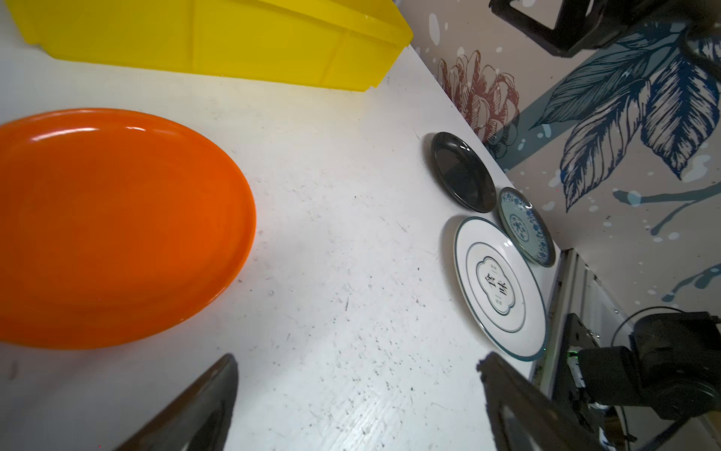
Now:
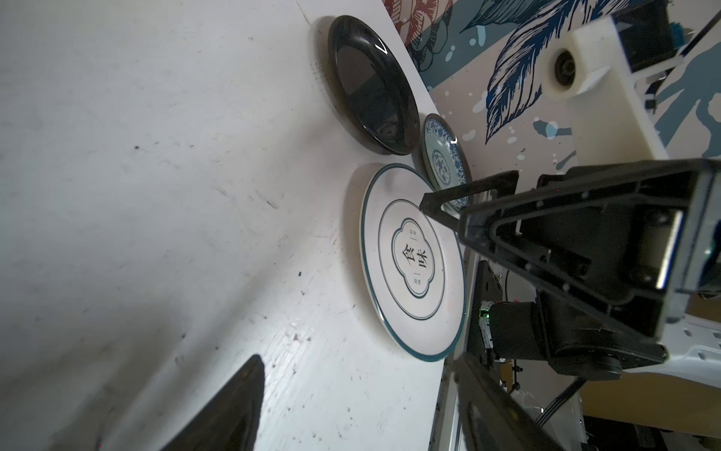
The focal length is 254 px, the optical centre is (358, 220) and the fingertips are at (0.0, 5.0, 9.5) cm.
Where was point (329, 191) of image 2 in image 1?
[432, 228]
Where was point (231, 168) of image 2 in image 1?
[386, 209]
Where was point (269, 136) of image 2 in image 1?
[402, 196]
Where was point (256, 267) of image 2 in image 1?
[397, 258]
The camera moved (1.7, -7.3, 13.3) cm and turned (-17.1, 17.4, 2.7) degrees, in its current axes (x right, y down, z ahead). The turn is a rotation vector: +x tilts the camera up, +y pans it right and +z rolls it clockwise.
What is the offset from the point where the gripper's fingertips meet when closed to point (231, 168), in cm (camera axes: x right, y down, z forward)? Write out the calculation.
Same point in image 1: (386, 209)
Lens distortion: small
With the camera's turn undone = (386, 209) rotated by (17.1, -17.4, -2.7) degrees = (304, 129)
Shift in x = 304 - 231 = 73 px
Pixels from centre = 304 - 358 = -54 px
Depth = (focal length × move right - pixels from centre × move ahead) / shift = (254 × 1.7 - (-54) × 13.3) / 73 = (431.8 - (-718.2)) / 73 = 1150 / 73 = 15.8 cm
Right of the camera ≈ -7.9 cm
Down from the camera ≈ -3.0 cm
Offset = (right, down, depth) - fingertips = (-7.9, -3.0, 15.8) - (0.0, 5.0, 9.5) = (-7.9, -8.0, 6.3) cm
If I closed now, would that point be between the fingertips? no
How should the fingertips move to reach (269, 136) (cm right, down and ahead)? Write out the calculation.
Same point in image 1: (402, 196)
Lens distortion: small
With the camera's turn undone = (402, 196) rotated by (17.1, -17.4, -2.7) degrees = (321, 114)
Shift in x = 321 - 269 = 52 px
Pixels from centre = 321 - 358 = -37 px
Depth = (focal length × move right - pixels from centre × move ahead) / shift = (254 × 1.7 - (-37) × 13.3) / 52 = (431.8 - (-492.1)) / 52 = 923.9 / 52 = 17.8 cm
Right of the camera ≈ -6.3 cm
Down from the camera ≈ -5.5 cm
Offset = (right, down, depth) - fingertips = (-6.3, -5.5, 17.8) - (0.0, 5.0, 9.5) = (-6.3, -10.5, 8.3) cm
If I closed now, would that point be between the fingertips? no
